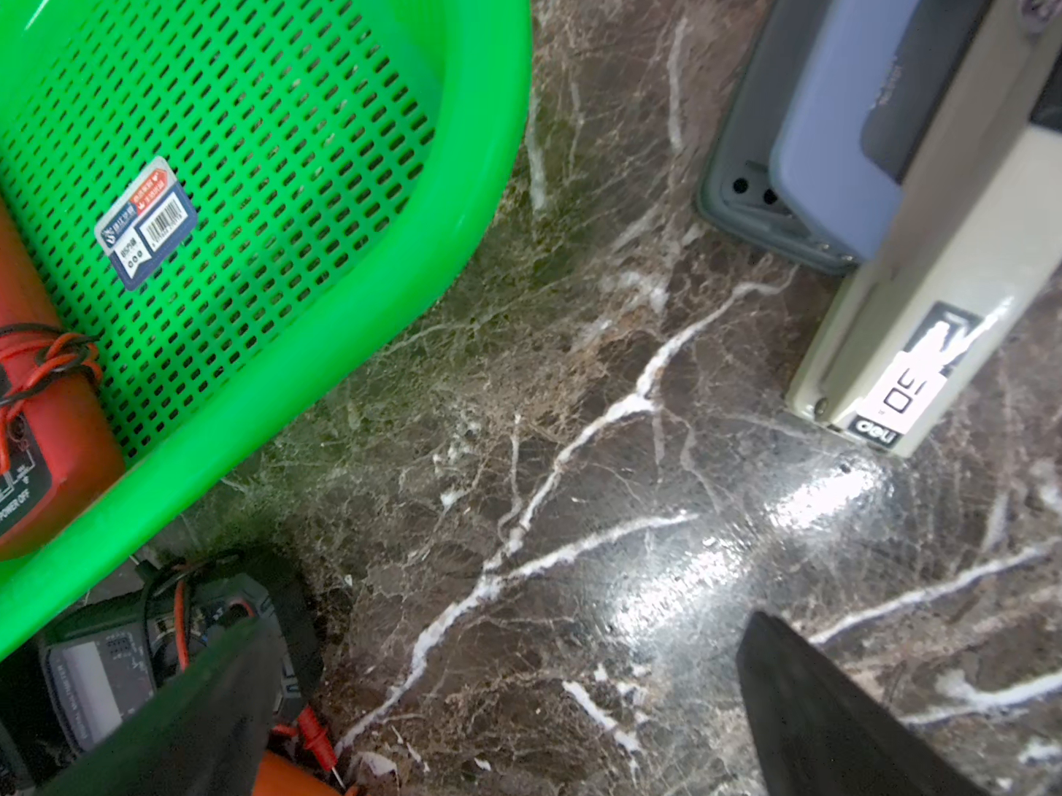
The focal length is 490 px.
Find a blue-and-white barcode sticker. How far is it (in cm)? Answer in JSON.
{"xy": [144, 228], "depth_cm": 22.9}
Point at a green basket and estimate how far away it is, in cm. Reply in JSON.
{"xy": [314, 63], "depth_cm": 20.3}
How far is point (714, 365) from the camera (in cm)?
18.4
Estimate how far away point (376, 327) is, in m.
0.107
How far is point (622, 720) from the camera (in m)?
0.209
